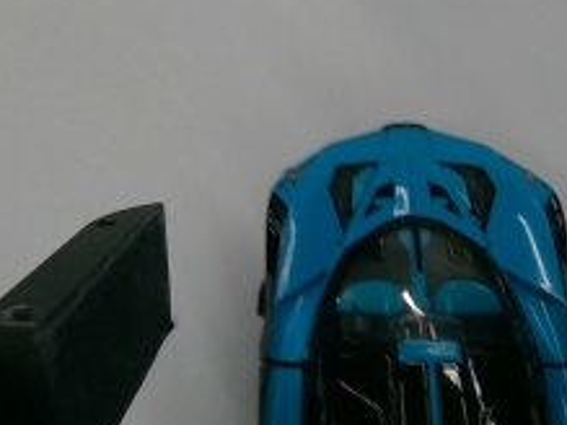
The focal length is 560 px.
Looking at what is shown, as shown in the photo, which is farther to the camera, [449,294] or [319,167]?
[319,167]

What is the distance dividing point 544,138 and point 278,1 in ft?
0.31

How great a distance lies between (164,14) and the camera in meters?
0.19

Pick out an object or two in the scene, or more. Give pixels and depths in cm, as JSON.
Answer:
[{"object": "blue toy car", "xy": [428, 320], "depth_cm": 10.7}]

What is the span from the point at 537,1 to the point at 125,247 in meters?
0.16

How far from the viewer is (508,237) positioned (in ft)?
0.39

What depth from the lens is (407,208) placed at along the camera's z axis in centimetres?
12.3

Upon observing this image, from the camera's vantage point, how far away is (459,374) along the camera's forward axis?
3.95 inches

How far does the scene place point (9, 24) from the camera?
0.19m

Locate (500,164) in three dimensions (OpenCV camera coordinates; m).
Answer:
(0.052, -0.011, 0.129)

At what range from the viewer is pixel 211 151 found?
6.42 inches

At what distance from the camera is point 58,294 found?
70 millimetres

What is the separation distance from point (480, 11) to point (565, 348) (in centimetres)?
11.5

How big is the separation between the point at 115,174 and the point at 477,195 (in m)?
0.10

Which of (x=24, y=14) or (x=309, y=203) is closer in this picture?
(x=309, y=203)

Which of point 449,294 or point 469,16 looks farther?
point 469,16

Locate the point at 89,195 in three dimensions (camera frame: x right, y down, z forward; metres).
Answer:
(-0.053, -0.005, 0.161)

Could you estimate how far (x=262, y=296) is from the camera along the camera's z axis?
120 mm
